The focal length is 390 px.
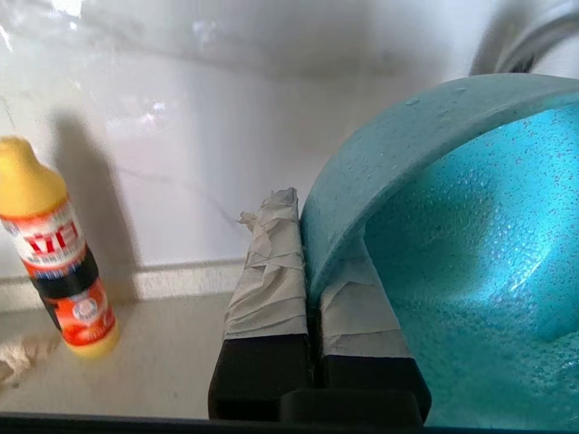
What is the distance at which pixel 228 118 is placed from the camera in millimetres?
384

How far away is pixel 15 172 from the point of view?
0.289 meters

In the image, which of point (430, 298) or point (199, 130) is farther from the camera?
point (199, 130)

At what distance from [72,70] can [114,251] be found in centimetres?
20.7

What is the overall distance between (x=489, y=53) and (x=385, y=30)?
106 mm

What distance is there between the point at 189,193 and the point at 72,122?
0.134 meters

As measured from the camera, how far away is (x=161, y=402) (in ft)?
1.201

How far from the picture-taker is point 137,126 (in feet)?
1.230

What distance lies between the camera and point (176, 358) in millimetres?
409

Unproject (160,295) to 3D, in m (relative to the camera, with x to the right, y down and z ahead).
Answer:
(-0.164, 0.099, 0.486)

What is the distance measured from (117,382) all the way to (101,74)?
30.3 centimetres

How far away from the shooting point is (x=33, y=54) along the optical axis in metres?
0.330

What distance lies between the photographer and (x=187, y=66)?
351 millimetres

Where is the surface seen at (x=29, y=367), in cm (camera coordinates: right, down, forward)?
(-28.5, 16.6, 40.5)

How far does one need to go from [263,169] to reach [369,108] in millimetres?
124

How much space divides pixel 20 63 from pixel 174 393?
33.9 centimetres

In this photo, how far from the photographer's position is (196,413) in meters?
0.360

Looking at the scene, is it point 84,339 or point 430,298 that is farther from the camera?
point 84,339

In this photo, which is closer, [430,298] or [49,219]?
[430,298]

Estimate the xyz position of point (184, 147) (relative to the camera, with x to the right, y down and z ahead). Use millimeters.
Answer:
(-107, -70, 394)

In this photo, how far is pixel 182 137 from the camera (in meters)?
0.387

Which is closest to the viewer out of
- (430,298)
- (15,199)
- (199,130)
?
(430,298)

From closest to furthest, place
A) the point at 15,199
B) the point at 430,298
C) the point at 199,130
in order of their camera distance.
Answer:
the point at 430,298, the point at 15,199, the point at 199,130
